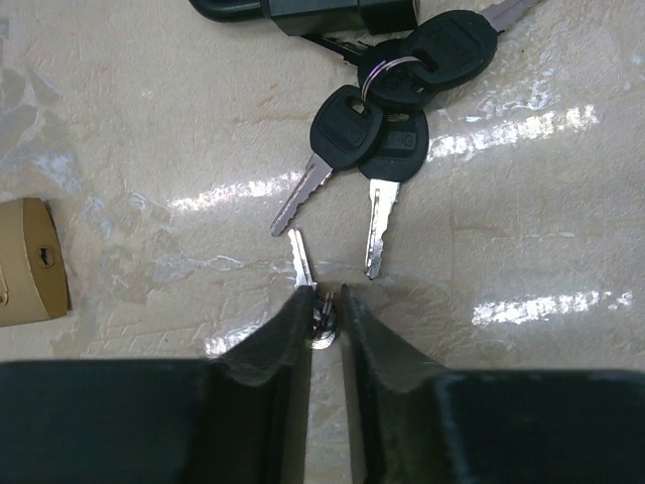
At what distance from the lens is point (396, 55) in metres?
0.129

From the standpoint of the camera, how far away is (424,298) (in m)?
0.148

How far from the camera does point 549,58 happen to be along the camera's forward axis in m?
0.129

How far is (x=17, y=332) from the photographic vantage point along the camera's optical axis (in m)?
0.202

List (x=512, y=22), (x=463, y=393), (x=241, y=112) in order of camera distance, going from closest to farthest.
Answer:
(x=463, y=393) → (x=512, y=22) → (x=241, y=112)

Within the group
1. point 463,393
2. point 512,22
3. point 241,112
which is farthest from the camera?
point 241,112

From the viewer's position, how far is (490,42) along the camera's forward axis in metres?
0.120

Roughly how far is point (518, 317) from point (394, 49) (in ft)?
0.333

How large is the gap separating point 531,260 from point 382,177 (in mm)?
59

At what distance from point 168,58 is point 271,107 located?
0.051 metres

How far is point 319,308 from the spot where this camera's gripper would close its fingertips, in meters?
0.010

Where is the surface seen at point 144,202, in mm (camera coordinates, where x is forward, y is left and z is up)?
(174, 82, 20)

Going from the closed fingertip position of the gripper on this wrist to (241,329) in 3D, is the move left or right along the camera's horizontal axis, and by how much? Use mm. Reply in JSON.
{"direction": "left", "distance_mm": 36}

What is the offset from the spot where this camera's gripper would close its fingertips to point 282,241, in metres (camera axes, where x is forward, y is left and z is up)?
(0.010, 0.018, 0.021)

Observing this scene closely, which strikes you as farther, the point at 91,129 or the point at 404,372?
the point at 91,129

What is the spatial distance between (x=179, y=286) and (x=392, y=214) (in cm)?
9.8

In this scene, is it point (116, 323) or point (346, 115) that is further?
point (116, 323)

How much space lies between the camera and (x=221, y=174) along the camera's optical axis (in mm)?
164

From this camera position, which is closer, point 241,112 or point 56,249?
point 241,112

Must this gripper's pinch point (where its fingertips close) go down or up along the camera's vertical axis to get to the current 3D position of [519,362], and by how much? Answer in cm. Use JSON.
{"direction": "down", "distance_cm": 2.3}

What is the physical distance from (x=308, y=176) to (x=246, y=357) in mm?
85

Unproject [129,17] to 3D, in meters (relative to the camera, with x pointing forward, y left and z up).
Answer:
(0.167, 0.086, 0.098)

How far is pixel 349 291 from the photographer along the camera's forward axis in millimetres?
142

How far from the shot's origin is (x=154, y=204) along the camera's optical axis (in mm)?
173

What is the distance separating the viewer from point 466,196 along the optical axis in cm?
14.0

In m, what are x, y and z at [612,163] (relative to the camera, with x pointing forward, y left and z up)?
(0.128, -0.092, 0.028)

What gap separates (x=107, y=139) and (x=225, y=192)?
6.3 centimetres
